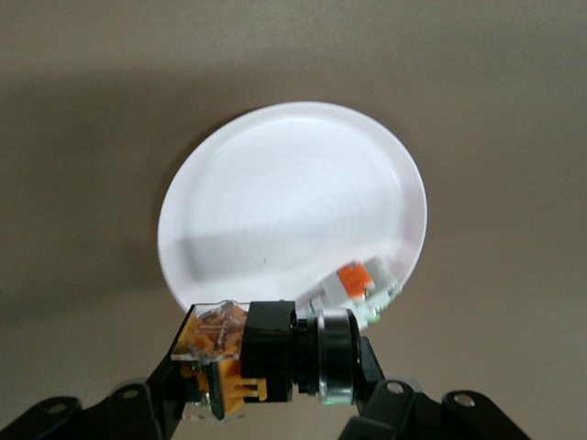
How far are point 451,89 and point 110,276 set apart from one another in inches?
10.42

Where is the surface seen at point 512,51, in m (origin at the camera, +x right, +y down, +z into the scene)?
(0.144, -0.113, 0.234)

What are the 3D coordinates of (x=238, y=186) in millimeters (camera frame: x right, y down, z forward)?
(-37, -23, 232)

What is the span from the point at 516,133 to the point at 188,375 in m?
0.270

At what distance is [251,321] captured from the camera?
5.22 inches

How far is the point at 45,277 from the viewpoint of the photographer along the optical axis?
23.4 cm

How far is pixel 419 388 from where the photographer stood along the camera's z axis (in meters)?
0.352

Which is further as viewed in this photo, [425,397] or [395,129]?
[395,129]

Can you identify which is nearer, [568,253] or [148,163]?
[148,163]

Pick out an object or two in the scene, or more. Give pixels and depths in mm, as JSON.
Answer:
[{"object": "held switch", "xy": [359, 287], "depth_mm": 251}, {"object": "orange switch", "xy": [261, 356], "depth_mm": 119}]

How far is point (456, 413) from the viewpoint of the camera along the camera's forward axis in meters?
0.097

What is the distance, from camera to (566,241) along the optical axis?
316 mm

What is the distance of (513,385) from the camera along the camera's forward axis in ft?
1.281

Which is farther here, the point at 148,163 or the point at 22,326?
the point at 22,326

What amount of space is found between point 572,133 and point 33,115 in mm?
366

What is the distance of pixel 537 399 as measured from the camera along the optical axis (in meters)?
0.411

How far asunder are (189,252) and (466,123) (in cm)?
21.3

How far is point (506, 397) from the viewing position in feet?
1.305
